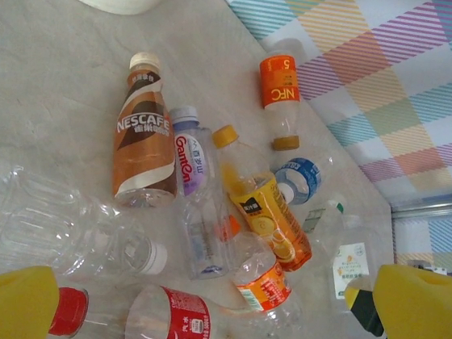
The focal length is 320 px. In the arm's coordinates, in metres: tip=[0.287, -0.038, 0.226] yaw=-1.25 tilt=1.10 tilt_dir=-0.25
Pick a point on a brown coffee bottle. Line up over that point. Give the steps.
Brown coffee bottle: pixel (144, 140)
Going straight down, the gripper lands at: (4, 289)
Error right in the picture ≈ 0.067 m
Error up in the picture ≈ 0.121 m
Picture right, in the arm's axes = (cos(yaw), sin(yaw)) = (cos(-1.25), sin(-1.25)) = (0.315, -0.949)
Picture up, in the arm's axes = (-sin(yaw), cos(yaw)) = (0.949, 0.315)
Move = error right * picture right + error up * picture up = 0.067 * (0.315, -0.949) + 0.121 * (0.949, 0.315) = (0.136, -0.025) m
Goal = tip + move = (0.287, -0.038) + (0.136, -0.025) = (0.423, -0.063) m
Length of the move = sqrt(0.136^2 + (-0.025)^2) = 0.138 m
Lined up before moving (within 0.02 m)? 0.138 >= 0.02, so no
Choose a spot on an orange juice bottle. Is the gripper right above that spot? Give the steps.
Orange juice bottle: pixel (278, 88)
Going straight down, the gripper lands at: (4, 289)
Error right in the picture ≈ 0.304 m
Error up in the picture ≈ 0.295 m
Picture right, in the arm's axes = (cos(yaw), sin(yaw)) = (cos(-1.25), sin(-1.25)) = (0.315, -0.949)
Picture up, in the arm's axes = (-sin(yaw), cos(yaw)) = (0.949, 0.315)
Move = error right * picture right + error up * picture up = 0.304 * (0.315, -0.949) + 0.295 * (0.949, 0.315) = (0.376, -0.196) m
Goal = tip + move = (0.287, -0.038) + (0.376, -0.196) = (0.663, -0.234) m
Length of the move = sqrt(0.376^2 + (-0.196)^2) = 0.424 m
Lined up (within 0.02 m)? 0.424 >= 0.02, so no
